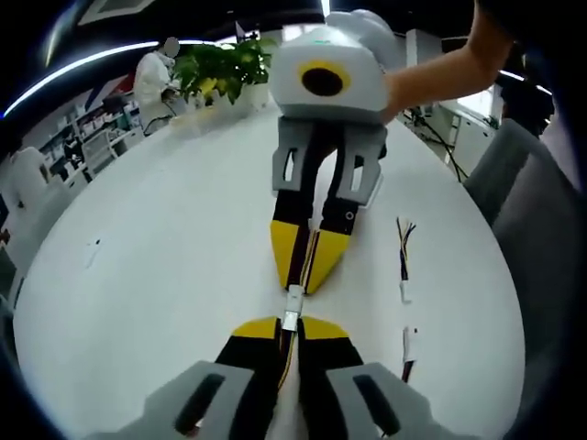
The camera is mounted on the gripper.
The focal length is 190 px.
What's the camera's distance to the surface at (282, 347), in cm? 10.8 cm
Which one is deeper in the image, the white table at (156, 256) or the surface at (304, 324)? the white table at (156, 256)
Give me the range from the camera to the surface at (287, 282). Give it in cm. 13.5 cm
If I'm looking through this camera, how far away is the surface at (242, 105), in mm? 513 mm
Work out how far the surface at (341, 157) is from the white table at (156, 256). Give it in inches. 8.1 in
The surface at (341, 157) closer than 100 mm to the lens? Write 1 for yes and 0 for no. 0
